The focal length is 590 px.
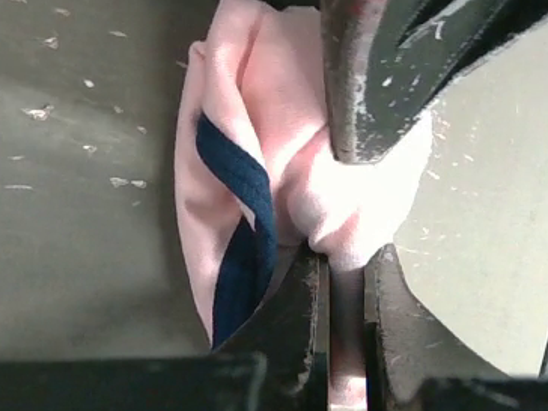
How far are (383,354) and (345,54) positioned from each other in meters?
0.04

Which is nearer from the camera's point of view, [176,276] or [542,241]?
[176,276]

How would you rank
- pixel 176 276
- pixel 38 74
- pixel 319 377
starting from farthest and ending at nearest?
pixel 176 276 > pixel 38 74 > pixel 319 377

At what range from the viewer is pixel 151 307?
136 mm

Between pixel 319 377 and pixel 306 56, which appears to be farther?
pixel 306 56

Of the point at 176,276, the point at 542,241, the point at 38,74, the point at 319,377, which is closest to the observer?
the point at 319,377

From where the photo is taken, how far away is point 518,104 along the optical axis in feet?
0.70

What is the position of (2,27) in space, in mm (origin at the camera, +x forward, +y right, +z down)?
(108, -48, -31)

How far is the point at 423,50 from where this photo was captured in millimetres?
86

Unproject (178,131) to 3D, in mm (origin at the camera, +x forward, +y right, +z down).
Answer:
(128, -20, -16)

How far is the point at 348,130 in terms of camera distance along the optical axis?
0.10 m

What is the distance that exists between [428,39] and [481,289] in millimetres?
156

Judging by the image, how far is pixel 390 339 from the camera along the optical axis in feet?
0.28

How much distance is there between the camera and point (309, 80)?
11.5 centimetres

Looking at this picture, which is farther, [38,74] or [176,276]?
[176,276]

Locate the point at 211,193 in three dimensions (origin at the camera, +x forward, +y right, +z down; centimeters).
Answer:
(12.8, -1.3, -0.3)

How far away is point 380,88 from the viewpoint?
8.9 cm

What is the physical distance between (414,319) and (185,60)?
0.07m

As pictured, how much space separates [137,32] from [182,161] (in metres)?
0.03

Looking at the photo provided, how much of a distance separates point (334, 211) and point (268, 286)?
0.073 feet

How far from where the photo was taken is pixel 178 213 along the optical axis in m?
0.13

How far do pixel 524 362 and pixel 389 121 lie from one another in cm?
19.0

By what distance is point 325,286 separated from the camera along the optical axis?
4.39 inches
